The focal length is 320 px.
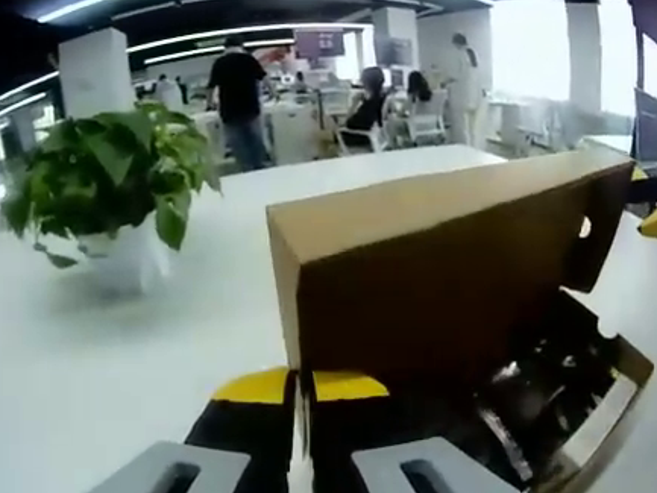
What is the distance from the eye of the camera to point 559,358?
0.242 m

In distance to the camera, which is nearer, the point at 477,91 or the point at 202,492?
the point at 202,492

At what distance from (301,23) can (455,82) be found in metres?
3.881

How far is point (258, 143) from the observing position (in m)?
2.728

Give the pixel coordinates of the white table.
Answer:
(32,363)

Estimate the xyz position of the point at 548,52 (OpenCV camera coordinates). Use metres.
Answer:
(3.524, -2.877, 3.413)

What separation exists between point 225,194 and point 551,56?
5315 millimetres

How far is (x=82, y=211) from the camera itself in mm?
311

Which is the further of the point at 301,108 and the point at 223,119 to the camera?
the point at 301,108

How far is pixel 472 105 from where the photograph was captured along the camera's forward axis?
10.935 ft

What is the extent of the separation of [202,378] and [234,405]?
0.284m

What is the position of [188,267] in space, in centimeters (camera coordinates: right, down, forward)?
(-24.3, 4.0, 52.3)

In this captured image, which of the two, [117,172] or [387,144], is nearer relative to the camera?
[117,172]

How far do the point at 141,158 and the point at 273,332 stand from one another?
281mm

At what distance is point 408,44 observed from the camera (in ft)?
10.980

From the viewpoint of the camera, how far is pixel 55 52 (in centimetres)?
310.8

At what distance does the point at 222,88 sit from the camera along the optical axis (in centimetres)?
238.3

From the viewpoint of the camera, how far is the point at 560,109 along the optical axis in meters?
3.331
